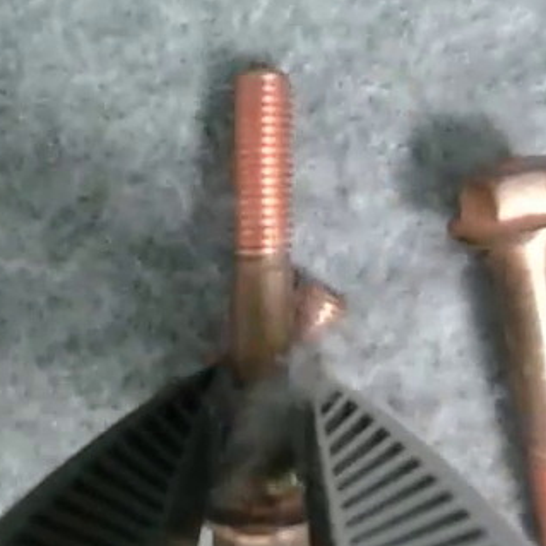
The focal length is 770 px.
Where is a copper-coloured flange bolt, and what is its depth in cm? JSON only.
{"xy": [262, 305], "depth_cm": 11.5}
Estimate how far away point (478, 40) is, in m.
0.12
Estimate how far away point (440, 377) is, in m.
0.13
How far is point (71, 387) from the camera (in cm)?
13.1
